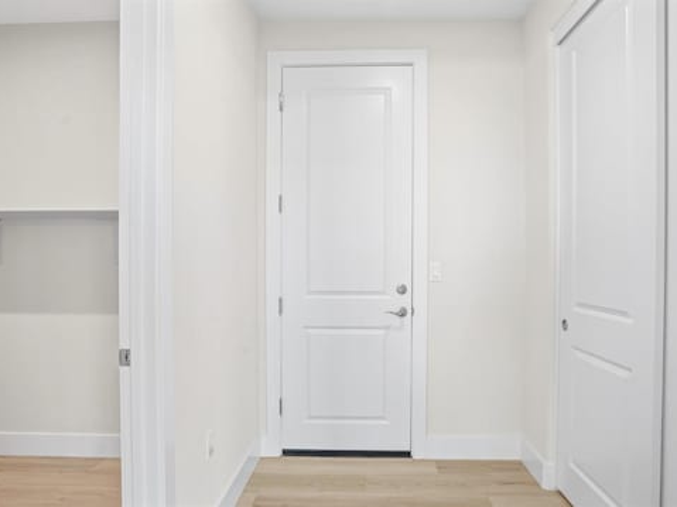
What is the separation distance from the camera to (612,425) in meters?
2.12

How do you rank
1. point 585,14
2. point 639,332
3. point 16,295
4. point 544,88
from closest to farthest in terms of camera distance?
point 639,332 → point 585,14 → point 544,88 → point 16,295

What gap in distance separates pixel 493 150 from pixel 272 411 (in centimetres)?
204

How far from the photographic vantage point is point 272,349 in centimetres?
321

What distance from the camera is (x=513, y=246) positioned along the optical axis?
315cm

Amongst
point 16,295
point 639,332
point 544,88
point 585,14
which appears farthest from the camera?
point 16,295

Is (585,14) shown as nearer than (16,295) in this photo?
Yes

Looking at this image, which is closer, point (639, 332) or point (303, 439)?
point (639, 332)

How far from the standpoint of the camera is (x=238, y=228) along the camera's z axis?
2.78 meters

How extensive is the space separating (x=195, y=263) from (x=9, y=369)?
1926 millimetres

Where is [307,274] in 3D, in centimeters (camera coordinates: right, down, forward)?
(-18, 13, 321)

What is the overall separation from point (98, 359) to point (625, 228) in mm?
2884

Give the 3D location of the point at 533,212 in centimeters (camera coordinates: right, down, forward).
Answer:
(109, -23, 295)

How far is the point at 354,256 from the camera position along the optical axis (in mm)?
3184

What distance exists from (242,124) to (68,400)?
1.93 meters

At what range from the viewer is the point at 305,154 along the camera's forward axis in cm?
319

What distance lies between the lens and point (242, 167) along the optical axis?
2853 mm

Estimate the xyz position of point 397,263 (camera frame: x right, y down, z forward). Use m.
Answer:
(0.35, 0.06, 3.17)

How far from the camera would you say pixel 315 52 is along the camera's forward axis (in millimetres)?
3180

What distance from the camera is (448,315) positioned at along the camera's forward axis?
10.4ft

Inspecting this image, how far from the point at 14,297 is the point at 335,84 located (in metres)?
2.30

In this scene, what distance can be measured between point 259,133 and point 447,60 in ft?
3.93

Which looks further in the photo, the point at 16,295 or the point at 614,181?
the point at 16,295
